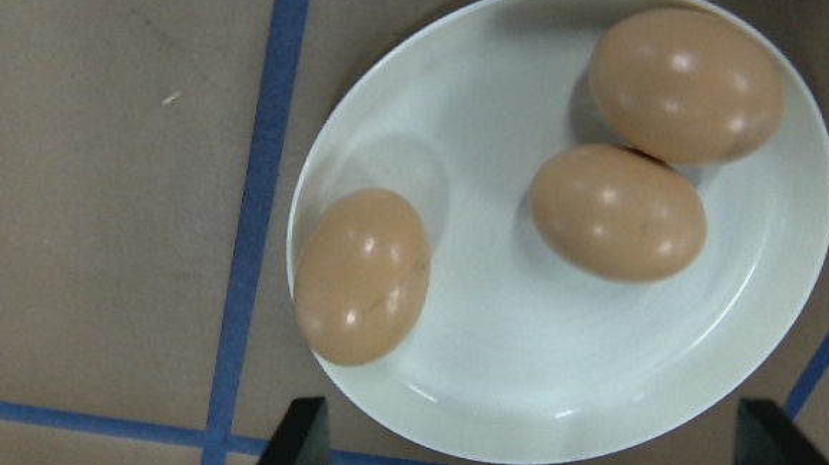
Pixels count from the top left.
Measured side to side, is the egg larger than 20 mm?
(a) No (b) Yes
b
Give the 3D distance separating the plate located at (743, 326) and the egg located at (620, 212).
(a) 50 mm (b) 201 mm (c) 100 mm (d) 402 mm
c
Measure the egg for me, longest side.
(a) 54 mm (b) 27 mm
a
